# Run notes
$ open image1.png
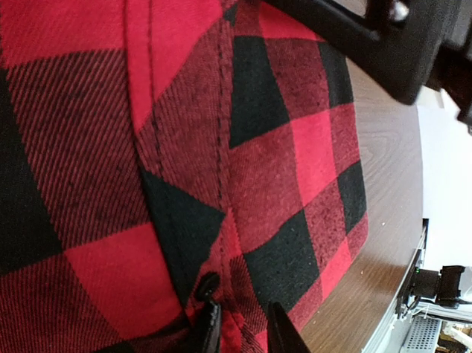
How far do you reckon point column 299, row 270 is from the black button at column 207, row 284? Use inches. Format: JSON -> {"answer_in": 2.1}
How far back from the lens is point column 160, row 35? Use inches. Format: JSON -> {"answer_in": 2.4}
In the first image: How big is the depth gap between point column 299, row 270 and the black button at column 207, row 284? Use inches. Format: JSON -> {"answer_in": 1.4}
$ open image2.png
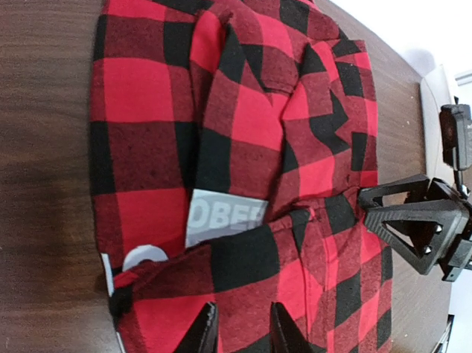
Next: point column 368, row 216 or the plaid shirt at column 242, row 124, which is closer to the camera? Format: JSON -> {"answer": "plaid shirt at column 242, row 124"}
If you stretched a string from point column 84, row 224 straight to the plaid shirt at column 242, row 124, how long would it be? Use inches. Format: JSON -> {"answer_in": 4.2}
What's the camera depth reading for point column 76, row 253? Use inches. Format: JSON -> {"answer_in": 4.3}
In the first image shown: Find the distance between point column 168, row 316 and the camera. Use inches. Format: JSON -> {"answer_in": 2.7}
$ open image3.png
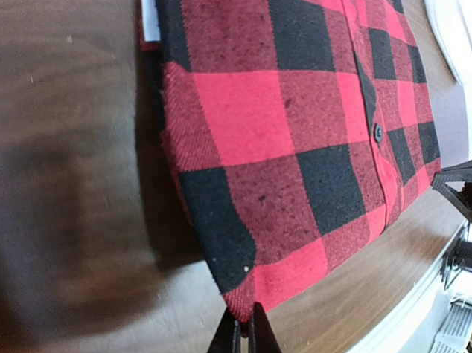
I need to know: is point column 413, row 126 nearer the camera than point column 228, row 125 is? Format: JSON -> {"answer": false}
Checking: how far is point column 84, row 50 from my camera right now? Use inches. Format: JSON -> {"answer_in": 3.4}
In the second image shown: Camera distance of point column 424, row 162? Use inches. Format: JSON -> {"answer_in": 14.4}
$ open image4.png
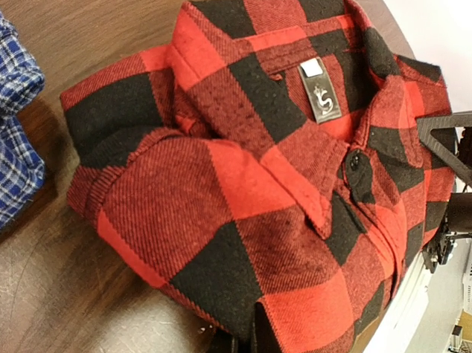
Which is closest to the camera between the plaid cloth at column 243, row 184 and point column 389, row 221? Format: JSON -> {"answer": "plaid cloth at column 243, row 184"}
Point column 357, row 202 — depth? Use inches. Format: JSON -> {"answer_in": 4.9}
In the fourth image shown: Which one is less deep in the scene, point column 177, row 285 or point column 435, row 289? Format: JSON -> {"answer": "point column 177, row 285"}
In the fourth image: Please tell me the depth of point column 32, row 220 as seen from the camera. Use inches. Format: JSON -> {"answer_in": 3.5}
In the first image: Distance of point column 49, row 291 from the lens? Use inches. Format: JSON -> {"answer_in": 1.8}
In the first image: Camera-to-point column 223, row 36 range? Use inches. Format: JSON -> {"answer_in": 3.1}
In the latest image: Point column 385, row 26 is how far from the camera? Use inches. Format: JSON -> {"answer_in": 10.4}
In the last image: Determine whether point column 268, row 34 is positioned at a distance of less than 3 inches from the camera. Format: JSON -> {"answer": false}
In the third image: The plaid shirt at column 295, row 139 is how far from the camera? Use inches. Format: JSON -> {"answer_in": 4.9}
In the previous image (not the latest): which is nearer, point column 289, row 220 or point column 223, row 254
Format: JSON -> {"answer": "point column 223, row 254"}
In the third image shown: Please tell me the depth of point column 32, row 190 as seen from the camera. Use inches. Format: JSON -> {"answer_in": 3.2}
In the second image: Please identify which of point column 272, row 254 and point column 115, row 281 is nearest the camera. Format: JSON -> {"answer": "point column 115, row 281"}
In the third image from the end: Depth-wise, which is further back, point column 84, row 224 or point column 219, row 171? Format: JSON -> {"answer": "point column 219, row 171"}
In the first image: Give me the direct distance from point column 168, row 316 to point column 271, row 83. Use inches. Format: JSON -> {"answer_in": 3.8}
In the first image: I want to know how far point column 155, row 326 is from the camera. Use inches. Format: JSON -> {"answer_in": 2.6}
